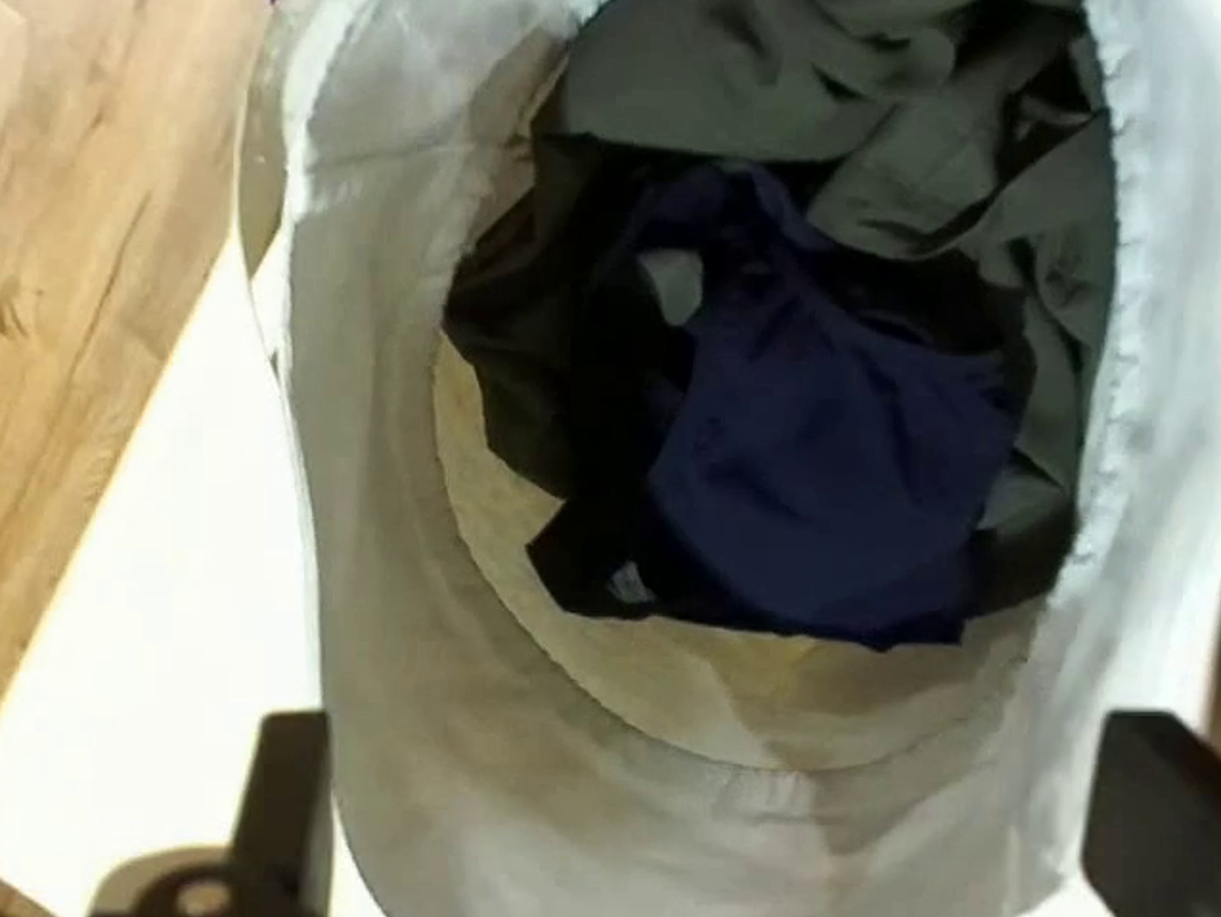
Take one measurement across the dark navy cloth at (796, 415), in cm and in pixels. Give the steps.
Physical span ≈ 20.5 cm
Opposite edges: (582, 372), (1007, 459)
Span in the image = √((1007 - 582)² + (459 - 372)²) = 434 px
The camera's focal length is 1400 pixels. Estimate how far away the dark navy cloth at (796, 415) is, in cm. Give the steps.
Distance from the camera = focal length × physical span / span in the image = 1400 × 20.5 / 434 = 66.1 cm
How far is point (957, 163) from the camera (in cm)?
55.8
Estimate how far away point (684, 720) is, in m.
0.713
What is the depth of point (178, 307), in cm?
138.7
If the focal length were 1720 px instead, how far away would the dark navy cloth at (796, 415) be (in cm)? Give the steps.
Distance from the camera = focal length × physical span / span in the image = 1720 × 20.5 / 434 = 81.2 cm
